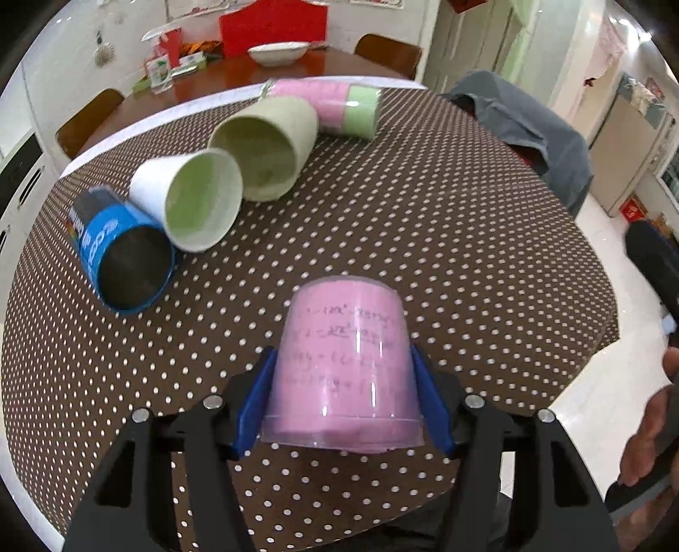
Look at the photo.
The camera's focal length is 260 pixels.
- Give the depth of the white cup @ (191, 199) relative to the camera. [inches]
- Roughly 6.5 in from the viewpoint.
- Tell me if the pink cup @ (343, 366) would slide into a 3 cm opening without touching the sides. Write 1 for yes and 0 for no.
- 0
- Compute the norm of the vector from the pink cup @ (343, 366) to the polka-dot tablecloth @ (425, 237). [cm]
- Roughly 15.4 cm in a straight line.
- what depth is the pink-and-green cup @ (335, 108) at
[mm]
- Maybe 230 mm.
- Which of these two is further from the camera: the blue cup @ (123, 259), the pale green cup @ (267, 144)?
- It would be the pale green cup.
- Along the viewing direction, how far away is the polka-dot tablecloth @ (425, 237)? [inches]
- The polka-dot tablecloth @ (425, 237) sits about 8.1 in away.
